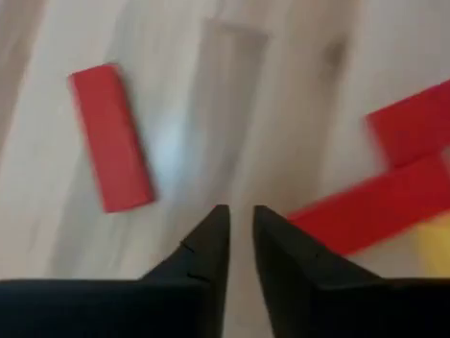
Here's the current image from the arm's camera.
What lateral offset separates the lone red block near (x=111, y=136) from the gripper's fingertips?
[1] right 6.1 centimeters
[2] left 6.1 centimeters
2
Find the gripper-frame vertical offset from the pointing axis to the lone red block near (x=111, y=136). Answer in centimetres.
up 1.7 centimeters
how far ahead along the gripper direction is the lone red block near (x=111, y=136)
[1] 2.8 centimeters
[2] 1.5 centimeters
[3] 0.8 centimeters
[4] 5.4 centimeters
4
